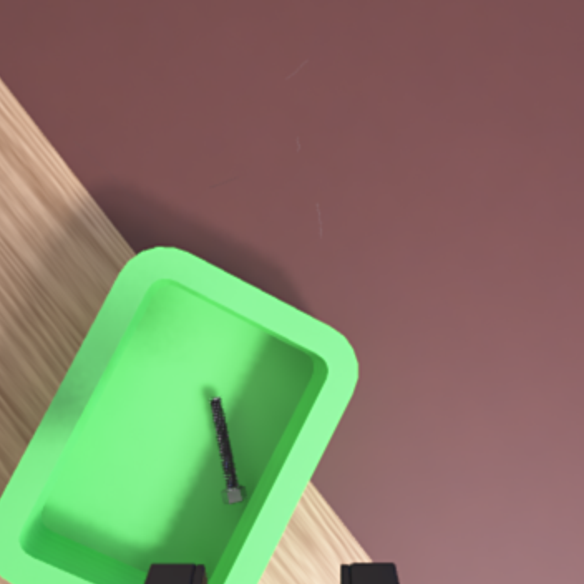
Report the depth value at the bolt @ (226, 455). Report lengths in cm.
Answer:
around 19.5 centimetres
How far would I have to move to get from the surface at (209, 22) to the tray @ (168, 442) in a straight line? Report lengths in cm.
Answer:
around 12.4 centimetres
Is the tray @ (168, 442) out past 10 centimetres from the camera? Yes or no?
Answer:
yes
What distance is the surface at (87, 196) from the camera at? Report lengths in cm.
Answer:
around 20.3 centimetres
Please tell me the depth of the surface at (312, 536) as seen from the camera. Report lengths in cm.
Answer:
around 20.4 centimetres
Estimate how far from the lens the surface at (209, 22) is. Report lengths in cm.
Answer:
around 21.2 centimetres
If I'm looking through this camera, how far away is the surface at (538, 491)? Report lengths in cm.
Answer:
around 21.5 centimetres
